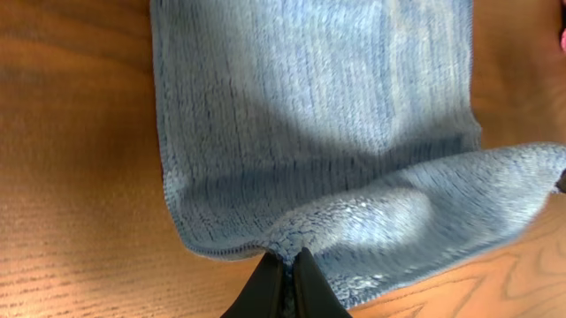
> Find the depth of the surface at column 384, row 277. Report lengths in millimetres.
In this image, the depth of the surface at column 384, row 277 is roughly 175 mm.
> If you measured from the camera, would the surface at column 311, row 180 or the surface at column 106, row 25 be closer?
Looking at the surface at column 311, row 180 and the surface at column 106, row 25, what sits nearer the lens is the surface at column 106, row 25.
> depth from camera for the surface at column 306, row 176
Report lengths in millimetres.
The surface at column 306, row 176 appears at a camera distance of 196 mm.
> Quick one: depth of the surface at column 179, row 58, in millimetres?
The surface at column 179, row 58 is at a depth of 157 mm.
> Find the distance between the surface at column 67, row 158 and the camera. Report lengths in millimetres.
The surface at column 67, row 158 is at a depth of 132 mm.
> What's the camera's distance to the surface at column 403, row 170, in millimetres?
The scene depth at the surface at column 403, row 170 is 232 mm.
